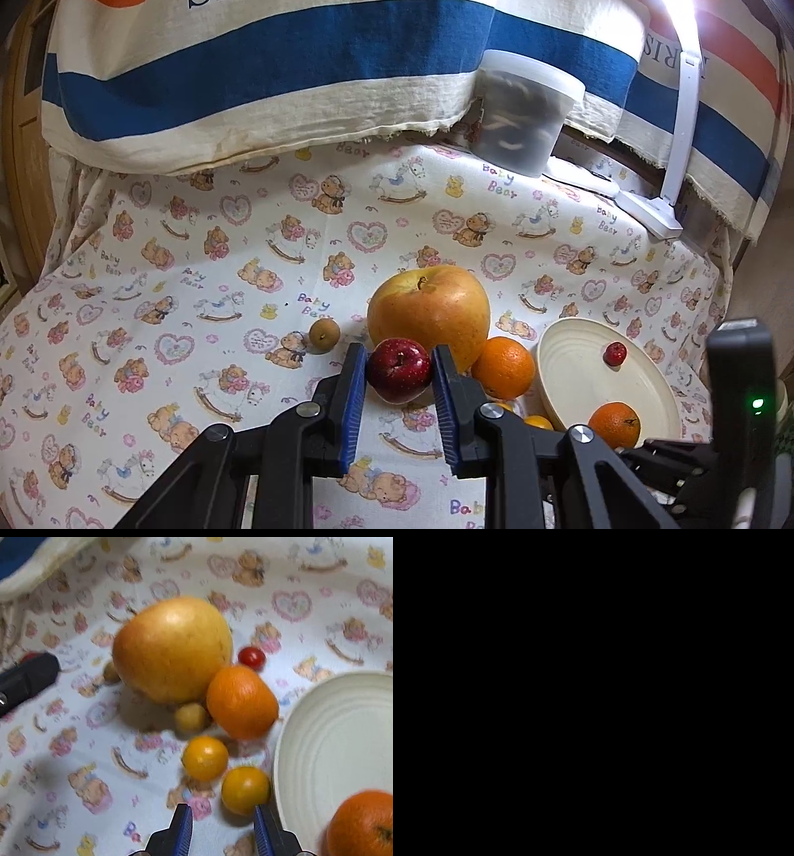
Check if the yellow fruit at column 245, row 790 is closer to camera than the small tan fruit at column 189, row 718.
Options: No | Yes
Yes

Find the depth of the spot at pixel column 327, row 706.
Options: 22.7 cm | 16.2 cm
16.2 cm

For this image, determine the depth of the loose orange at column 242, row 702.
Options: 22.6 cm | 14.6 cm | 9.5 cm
14.6 cm

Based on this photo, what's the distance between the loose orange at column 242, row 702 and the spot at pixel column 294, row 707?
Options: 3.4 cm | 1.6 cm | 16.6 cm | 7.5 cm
3.4 cm

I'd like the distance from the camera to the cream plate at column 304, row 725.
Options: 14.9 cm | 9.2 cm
14.9 cm

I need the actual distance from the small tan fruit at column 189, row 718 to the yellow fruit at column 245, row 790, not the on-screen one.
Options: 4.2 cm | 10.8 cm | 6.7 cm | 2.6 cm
6.7 cm

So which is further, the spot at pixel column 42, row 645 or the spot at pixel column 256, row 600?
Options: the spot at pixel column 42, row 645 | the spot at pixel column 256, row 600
the spot at pixel column 42, row 645

